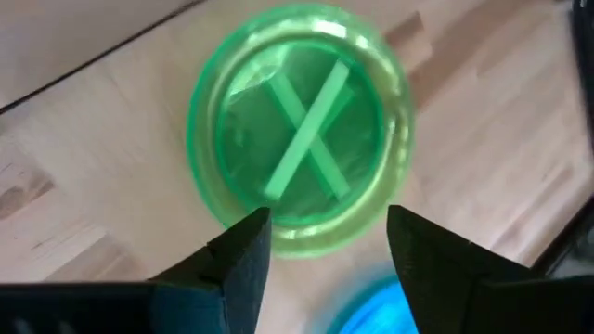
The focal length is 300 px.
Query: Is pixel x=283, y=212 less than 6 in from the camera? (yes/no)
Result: No.
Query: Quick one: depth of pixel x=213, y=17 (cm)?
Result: 17.0 cm.
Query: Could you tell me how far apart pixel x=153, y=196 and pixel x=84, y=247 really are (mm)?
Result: 75 mm.
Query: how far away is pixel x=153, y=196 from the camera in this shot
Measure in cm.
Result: 17.3 cm.
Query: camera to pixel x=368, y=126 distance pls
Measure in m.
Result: 0.225 m.
